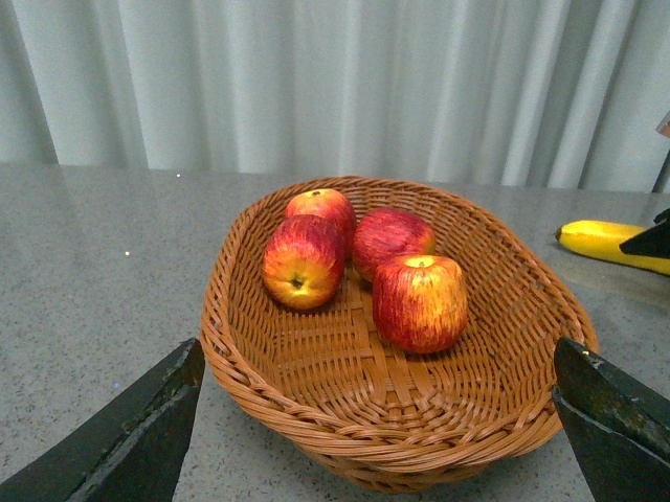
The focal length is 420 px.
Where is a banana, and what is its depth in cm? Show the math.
Position in the image: (589, 237)
Edges: (610, 261), (619, 223)
Size in pixels = √((619 - 610)² + (261 - 223)²) = 39 px
Real size ≈ 4.1 cm
Distance from the camera = focal length · real size / size in pixels = 420 · 4.1 / 39 = 44.2 cm
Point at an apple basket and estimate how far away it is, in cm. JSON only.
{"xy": [396, 420], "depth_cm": 24.9}
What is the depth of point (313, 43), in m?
0.603
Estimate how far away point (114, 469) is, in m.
0.065
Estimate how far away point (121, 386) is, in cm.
27.9
